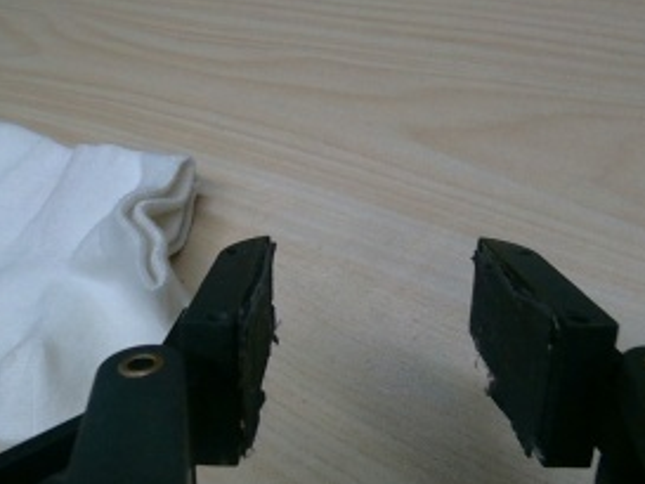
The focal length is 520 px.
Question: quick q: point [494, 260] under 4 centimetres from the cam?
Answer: no

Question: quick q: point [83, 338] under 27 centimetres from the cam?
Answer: yes

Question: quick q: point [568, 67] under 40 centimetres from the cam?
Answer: yes

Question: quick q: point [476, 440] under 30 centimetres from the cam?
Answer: yes

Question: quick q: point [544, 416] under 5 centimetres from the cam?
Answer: no

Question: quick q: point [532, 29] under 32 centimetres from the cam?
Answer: yes

